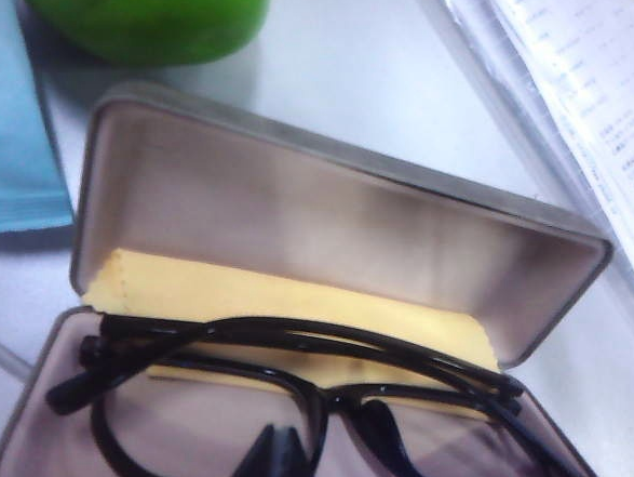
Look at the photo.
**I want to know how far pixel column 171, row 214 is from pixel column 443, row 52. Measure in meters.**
0.150m.

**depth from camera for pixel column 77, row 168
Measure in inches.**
6.2in.

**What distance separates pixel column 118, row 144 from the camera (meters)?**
0.119m.

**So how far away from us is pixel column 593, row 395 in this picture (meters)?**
0.208m.

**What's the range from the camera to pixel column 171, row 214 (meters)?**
0.137m.

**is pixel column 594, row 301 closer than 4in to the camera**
No.

